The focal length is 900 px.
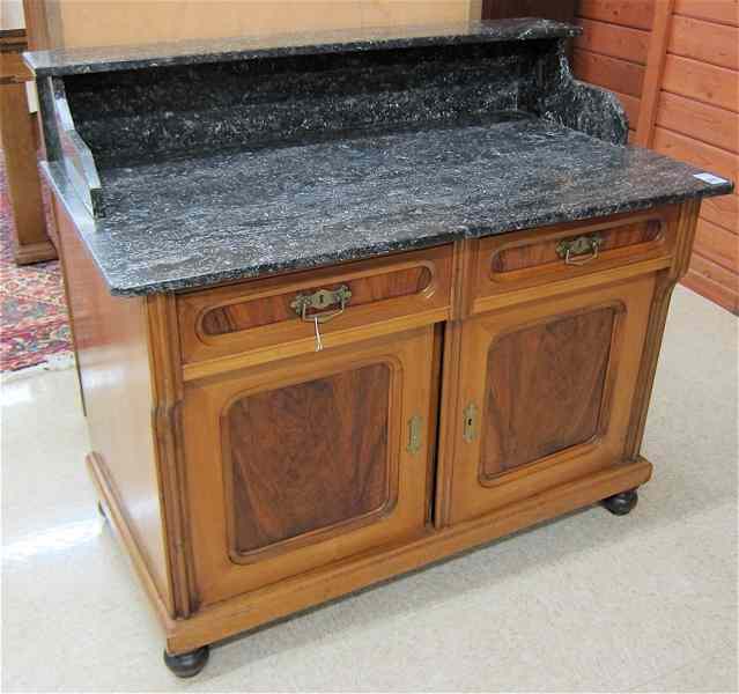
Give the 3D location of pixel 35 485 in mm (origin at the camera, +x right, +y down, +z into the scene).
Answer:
(-801, 331, 2146)

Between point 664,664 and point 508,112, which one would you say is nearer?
point 664,664

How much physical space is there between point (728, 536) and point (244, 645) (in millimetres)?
1098

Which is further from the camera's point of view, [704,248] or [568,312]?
[704,248]

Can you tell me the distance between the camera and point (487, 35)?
1914 millimetres

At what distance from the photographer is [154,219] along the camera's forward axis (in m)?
1.48

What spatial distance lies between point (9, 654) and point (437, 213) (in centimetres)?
114

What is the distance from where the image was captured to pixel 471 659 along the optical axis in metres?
1.68

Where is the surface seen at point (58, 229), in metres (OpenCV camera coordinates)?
(-0.65, -0.24, 1.87)

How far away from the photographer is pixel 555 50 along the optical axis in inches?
79.2

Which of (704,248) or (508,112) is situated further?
(704,248)

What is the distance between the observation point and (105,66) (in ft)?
5.32

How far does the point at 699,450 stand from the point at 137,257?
1.59 metres

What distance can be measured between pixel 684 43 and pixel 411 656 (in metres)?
2.33

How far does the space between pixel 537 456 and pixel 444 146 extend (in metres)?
0.68

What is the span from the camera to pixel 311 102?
1897mm

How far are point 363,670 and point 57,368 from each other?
1.44 metres

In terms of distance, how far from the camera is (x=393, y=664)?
5.48ft

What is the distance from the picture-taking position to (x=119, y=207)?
153 centimetres

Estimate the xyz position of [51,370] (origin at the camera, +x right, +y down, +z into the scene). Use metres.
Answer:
(-0.93, 0.07, 2.63)

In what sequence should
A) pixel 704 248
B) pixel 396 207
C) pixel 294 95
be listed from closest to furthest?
pixel 396 207
pixel 294 95
pixel 704 248

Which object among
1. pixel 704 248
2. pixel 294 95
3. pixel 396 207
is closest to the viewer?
pixel 396 207

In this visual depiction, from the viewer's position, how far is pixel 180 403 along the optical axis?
4.61 ft
